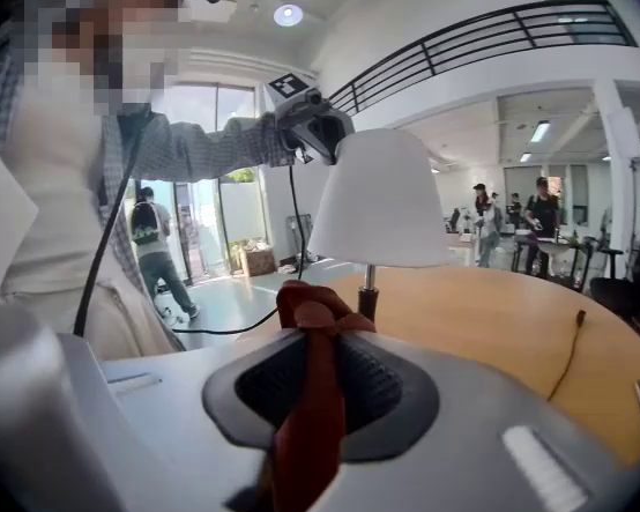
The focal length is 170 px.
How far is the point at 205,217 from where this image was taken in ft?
9.98

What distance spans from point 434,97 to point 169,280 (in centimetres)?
394.1

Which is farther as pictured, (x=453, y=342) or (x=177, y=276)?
(x=177, y=276)

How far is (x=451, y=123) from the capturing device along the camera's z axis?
210.2cm

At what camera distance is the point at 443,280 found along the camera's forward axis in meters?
0.53

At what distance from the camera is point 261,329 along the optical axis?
40.5cm

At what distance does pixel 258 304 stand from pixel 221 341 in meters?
0.76

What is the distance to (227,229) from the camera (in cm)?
333.8

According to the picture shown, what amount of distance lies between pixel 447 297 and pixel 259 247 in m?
3.49

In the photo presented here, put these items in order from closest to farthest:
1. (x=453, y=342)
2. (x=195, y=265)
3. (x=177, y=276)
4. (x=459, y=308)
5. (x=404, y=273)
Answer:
(x=453, y=342) → (x=459, y=308) → (x=404, y=273) → (x=177, y=276) → (x=195, y=265)

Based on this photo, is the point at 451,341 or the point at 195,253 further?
the point at 195,253

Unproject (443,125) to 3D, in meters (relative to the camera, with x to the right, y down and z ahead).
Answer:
(2.237, -2.354, 2.235)

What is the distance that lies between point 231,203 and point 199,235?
90.9 cm

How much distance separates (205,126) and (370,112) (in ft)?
10.70

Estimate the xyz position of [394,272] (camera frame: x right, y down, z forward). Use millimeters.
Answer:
(313, 71, 694)

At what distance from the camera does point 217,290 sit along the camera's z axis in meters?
2.70

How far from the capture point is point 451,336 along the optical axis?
0.920 ft

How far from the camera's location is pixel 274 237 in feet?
12.08

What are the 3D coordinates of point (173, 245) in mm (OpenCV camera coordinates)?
(-2769, -157, 2746)

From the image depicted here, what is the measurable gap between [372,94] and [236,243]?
3.96 m

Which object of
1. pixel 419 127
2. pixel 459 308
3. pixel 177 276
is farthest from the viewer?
pixel 419 127

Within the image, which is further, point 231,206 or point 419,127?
point 231,206

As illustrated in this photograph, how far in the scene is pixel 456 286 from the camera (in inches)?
18.51
